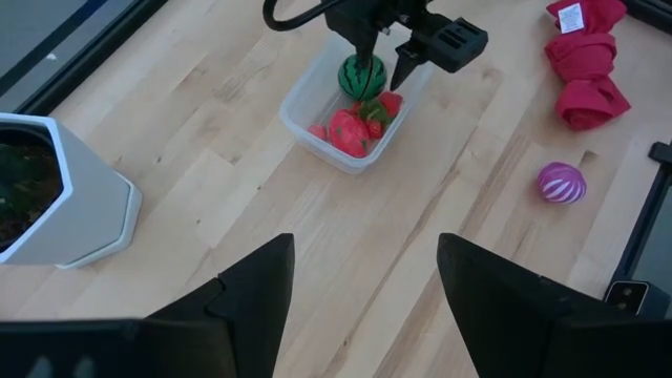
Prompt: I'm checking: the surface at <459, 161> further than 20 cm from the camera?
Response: Yes.

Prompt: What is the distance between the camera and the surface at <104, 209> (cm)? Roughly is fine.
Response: 35

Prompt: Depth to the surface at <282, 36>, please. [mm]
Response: 494

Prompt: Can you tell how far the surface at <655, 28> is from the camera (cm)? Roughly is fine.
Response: 51

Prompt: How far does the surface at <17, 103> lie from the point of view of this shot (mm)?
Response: 441

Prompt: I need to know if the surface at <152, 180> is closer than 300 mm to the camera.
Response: No.

